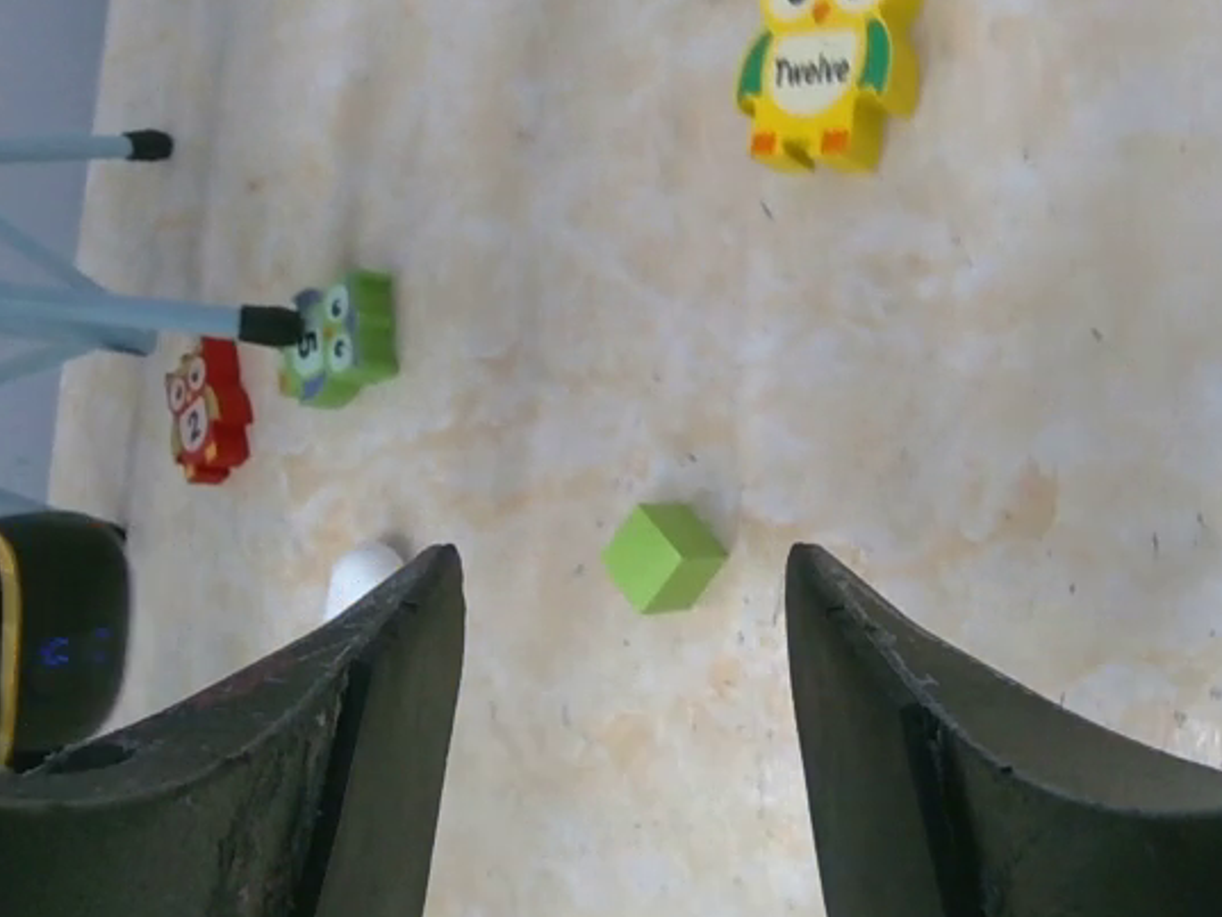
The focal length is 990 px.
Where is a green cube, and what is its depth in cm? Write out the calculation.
Position in the image: (667, 554)
Edge pixels: (626, 521), (700, 595)
Apparent size = sqrt((700 - 626)^2 + (595 - 521)^2) = 105 px
Real size ≈ 3.4 cm
Distance = focal length * real size / apparent size = 990 * 3.4 / 105 = 32.1 cm
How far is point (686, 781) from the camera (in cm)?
32.3
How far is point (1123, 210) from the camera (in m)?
0.251
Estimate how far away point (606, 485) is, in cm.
35.5
